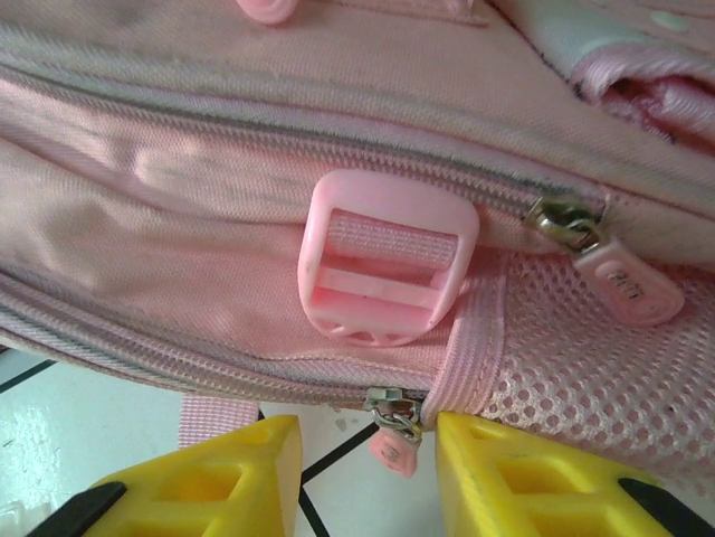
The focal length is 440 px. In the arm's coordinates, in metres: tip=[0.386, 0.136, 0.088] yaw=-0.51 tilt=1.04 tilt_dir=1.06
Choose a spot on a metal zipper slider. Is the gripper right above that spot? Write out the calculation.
Metal zipper slider: at (639, 295)
Where the gripper would land: (365, 485)
Gap right in the image ≈ 0.055 m
Gap up in the image ≈ 0.023 m
Image right, in the arm's axes = (cos(yaw), sin(yaw)) = (cos(-0.51), sin(-0.51)) = (0.873, -0.488)
Image up, in the arm's axes = (-sin(yaw), cos(yaw)) = (0.488, 0.873)
Move = gap right * image right + gap up * image up = 0.055 * (0.873, -0.488) + 0.023 * (0.488, 0.873) = (0.059, -0.007) m
Target = tip + move = (0.386, 0.136) + (0.059, -0.007) = (0.445, 0.129) m
Distance to move = sqrt(0.059^2 + (-0.007)^2) = 0.059 m
Lined up (within 0.02 m)? 0.059 >= 0.02, so no
